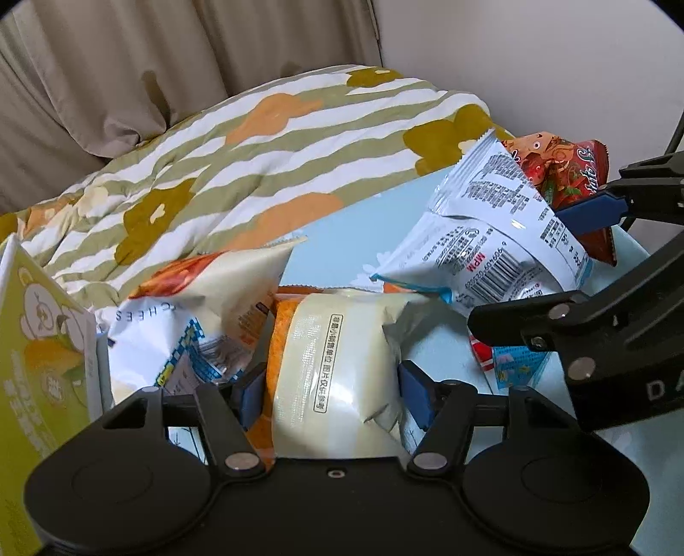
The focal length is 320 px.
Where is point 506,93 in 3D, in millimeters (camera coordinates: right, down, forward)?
(485, -582, 671)

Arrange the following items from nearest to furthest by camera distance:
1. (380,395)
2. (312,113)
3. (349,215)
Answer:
(380,395) → (349,215) → (312,113)

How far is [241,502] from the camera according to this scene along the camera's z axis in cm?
4.9

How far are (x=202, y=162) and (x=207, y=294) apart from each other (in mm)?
706

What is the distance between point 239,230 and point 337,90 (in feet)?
1.902

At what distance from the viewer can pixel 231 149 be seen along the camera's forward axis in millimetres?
689

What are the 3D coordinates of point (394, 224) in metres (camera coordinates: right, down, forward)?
(0.045, -0.056, 0.237)

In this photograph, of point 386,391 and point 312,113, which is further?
point 312,113

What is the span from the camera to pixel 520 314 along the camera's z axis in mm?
93

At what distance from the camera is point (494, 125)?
0.566m

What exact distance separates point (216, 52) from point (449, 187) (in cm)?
126.0

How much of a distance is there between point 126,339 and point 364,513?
137mm

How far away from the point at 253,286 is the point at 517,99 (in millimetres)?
923

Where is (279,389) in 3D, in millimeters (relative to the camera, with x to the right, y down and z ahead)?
(-24, 38, 127)

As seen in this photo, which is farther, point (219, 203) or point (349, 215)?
point (219, 203)

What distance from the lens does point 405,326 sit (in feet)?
0.490

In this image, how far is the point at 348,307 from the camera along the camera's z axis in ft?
0.459

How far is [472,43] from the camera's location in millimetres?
647

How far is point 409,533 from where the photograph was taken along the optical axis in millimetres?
41

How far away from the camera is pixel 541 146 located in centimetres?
16.5

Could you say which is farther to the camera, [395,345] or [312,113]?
[312,113]

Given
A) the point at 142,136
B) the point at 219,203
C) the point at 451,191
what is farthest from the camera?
the point at 142,136

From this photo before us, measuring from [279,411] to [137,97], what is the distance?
1.227m
